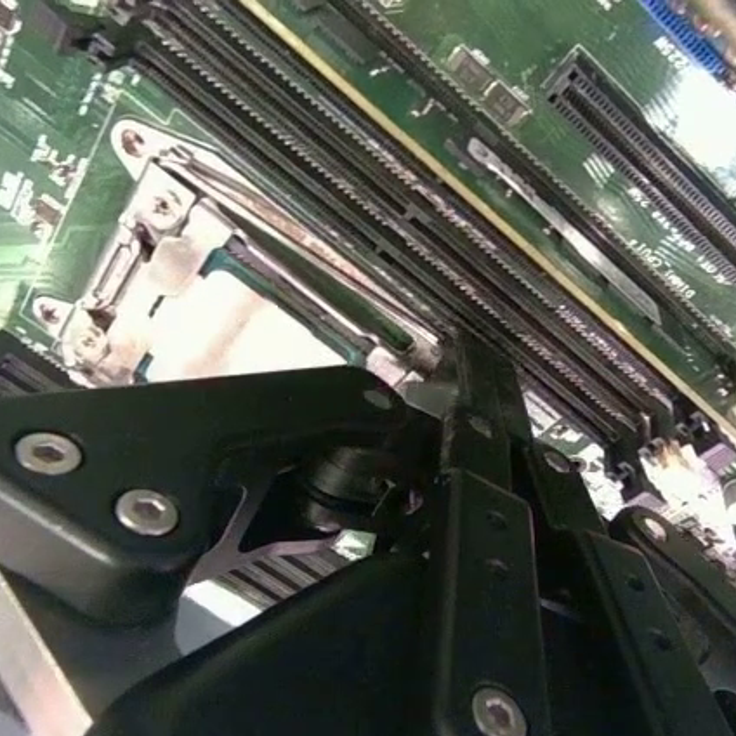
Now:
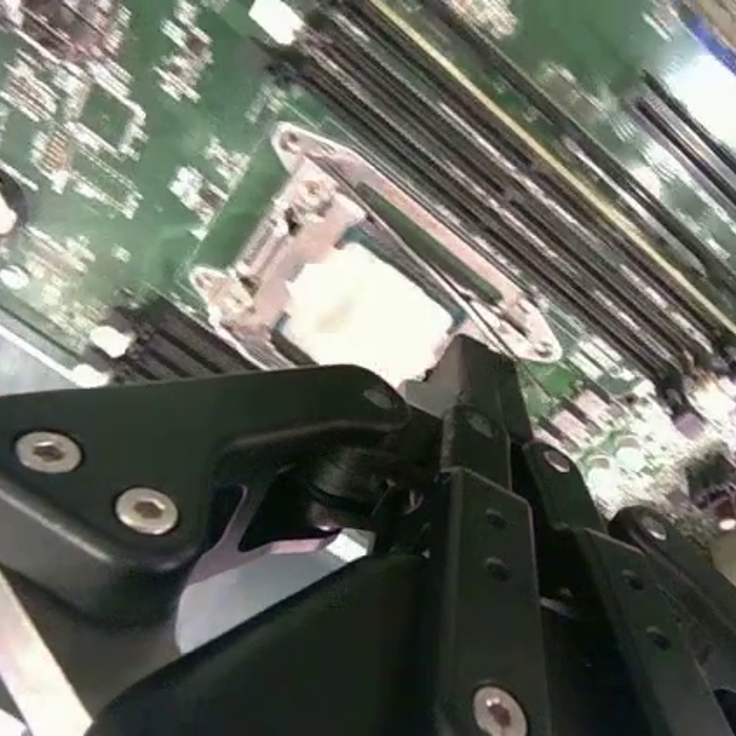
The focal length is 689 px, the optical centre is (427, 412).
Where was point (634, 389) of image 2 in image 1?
[580, 453]
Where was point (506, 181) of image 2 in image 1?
[405, 195]
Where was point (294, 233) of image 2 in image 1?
[148, 257]
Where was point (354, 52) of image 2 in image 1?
[199, 25]
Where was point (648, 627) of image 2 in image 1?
on the gripper
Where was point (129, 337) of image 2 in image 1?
out of view
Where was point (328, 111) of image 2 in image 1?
[175, 103]
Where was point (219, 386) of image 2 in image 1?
on the gripper
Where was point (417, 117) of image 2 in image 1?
[287, 112]
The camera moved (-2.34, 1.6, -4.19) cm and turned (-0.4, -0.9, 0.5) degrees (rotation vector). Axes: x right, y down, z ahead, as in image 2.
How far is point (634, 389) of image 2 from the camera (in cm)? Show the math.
Match in image 1: (580, 453)
Lens distortion: small
With the camera's turn undone = (580, 453) rotated by (0.4, 0.9, -0.5) degrees = (592, 447)
Parallax in y = 447 - 389 = 58 px
Pixels from centre = 447 - 412 = 35 px
Depth = (focal length * move down - pixels from centre * move ahead) / parallax = (689 * 1.6 - 35 * (-4.19)) / 58 = (1102.4 - (-146.65)) / 58 = 1249.05 / 58 = 21.5 cm
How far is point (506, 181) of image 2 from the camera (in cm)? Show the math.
Match in image 1: (405, 195)
Lens distortion: small
With the camera's turn undone = (405, 195) rotated by (0.4, 0.9, -0.5) degrees = (414, 190)
Parallax in x = 414 - 506 = -92 px
Pixels from centre = 414 - 427 = -13 px
Depth = (focal length * move right - pixels from centre * move ahead) / parallax = (689 * (-2.34) - (-13) * (-4.19)) / (-92) = (-1612.26 - 54.47) / (-92) = -1666.73 / (-92) = 18.1 cm
